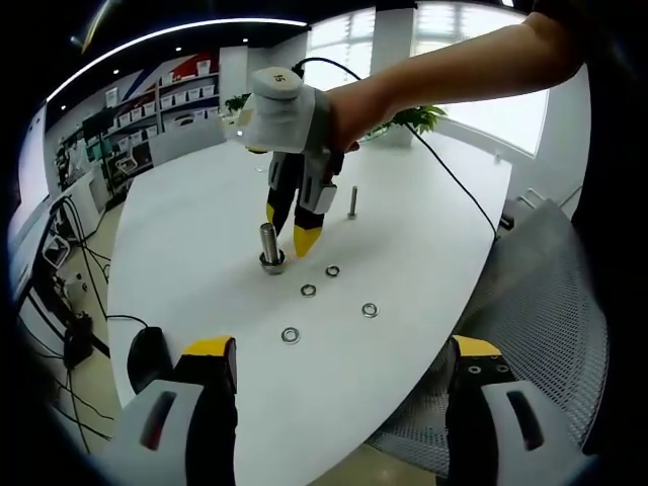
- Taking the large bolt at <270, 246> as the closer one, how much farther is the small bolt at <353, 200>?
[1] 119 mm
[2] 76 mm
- 1
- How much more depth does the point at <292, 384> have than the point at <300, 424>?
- 31 mm.
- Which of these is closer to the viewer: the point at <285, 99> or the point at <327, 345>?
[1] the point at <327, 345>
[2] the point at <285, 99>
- 2
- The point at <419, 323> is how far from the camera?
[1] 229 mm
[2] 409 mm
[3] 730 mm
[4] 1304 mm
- 1
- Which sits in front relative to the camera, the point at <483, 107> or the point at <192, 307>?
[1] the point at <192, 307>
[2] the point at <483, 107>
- 1
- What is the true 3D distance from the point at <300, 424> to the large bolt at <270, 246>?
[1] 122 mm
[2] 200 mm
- 2
